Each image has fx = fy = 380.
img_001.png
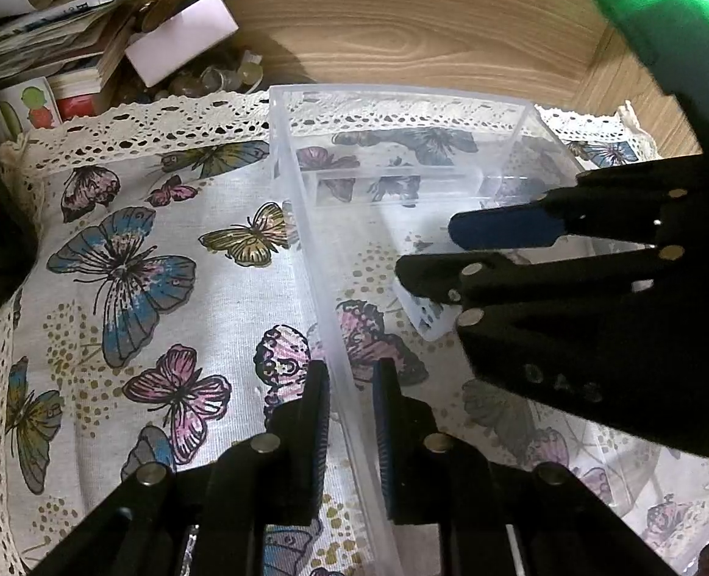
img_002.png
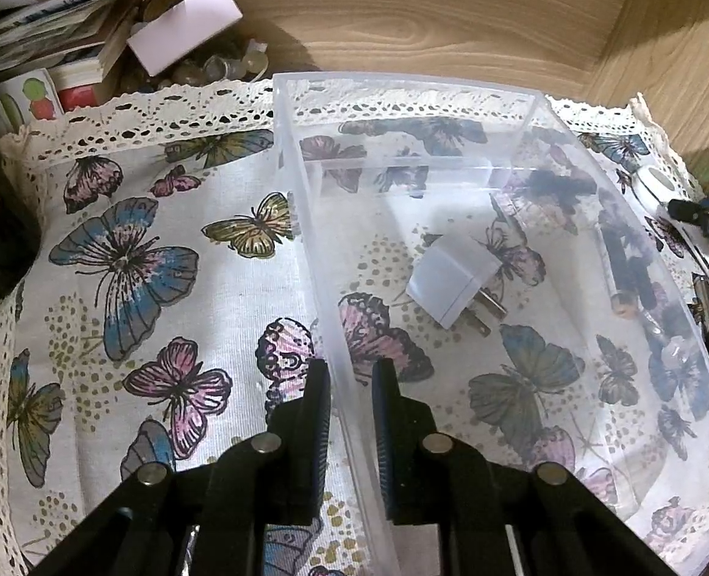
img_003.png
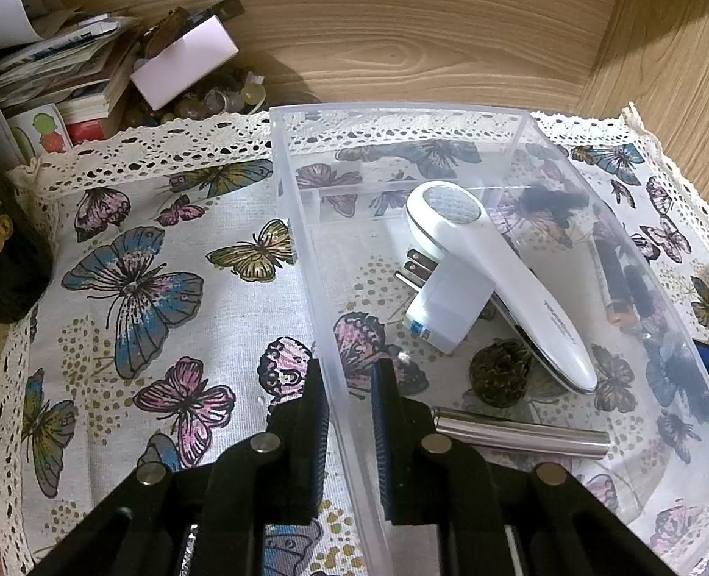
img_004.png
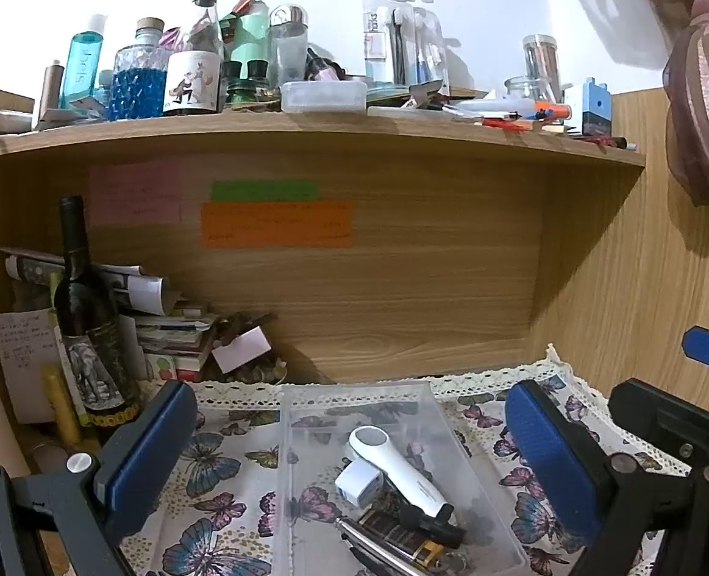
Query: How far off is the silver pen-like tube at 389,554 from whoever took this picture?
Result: 24.3 cm
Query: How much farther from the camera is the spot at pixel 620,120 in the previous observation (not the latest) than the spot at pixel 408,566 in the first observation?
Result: 20.8 cm
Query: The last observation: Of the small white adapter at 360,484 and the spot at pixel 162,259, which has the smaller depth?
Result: the small white adapter at 360,484
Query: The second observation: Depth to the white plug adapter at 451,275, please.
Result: 15.1 cm
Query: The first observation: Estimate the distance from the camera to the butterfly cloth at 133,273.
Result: 17.1 cm
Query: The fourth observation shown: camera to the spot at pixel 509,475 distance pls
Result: 34.5 cm
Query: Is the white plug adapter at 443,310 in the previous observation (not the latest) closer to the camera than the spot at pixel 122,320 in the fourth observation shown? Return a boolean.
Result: true
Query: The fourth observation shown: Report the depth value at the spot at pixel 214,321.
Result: 43.6 cm
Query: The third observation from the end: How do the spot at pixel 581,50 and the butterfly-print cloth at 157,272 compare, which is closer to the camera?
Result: the butterfly-print cloth at 157,272
